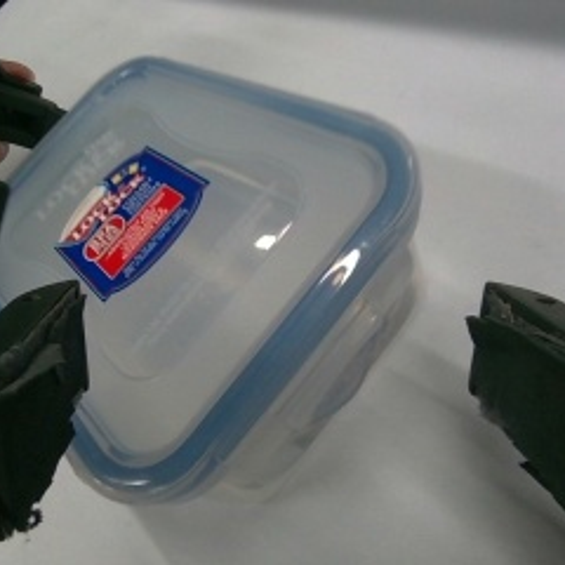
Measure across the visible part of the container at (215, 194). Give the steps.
True size ≈ 12.1 cm
Opposite edges: (44, 144), (349, 395)
Size in the image = √((349 - 44)² + (395 - 144)²) = 395 px
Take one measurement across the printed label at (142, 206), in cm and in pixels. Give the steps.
True size ≈ 3.6 cm
Opposite edges: (77, 272), (180, 168)
Size in the image = √((180 - 77)² + (272 - 168)²) = 146 px
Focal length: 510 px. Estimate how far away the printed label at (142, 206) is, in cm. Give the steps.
Depth = focal length × true size / size in the image = 510 × 3.6 / 146 = 12.6 cm
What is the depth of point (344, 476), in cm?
12.4
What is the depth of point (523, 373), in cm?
8.0
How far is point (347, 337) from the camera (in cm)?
14.0
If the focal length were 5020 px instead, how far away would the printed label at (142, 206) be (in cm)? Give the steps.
Depth = focal length × true size / size in the image = 5020 × 3.6 / 146 = 123.8 cm
